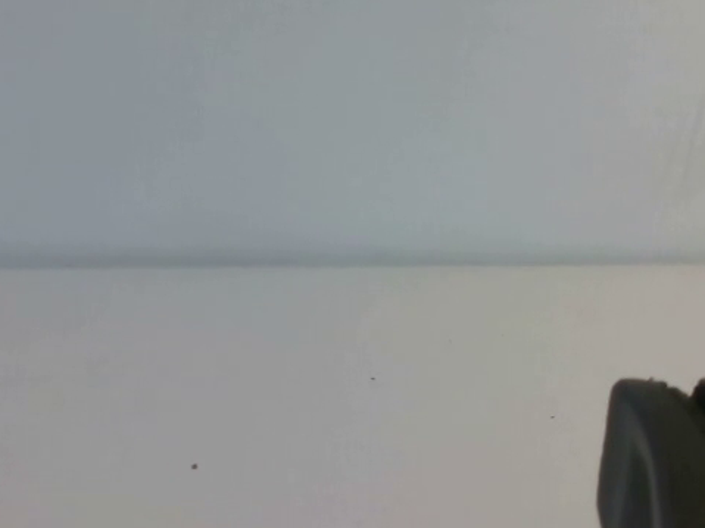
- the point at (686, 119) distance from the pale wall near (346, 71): 288 millimetres
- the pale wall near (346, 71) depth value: 731 millimetres
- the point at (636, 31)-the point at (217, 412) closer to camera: The point at (217, 412)
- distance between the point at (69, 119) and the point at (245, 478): 396 millimetres
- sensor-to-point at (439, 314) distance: 713 millimetres
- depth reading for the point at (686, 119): 753 millimetres
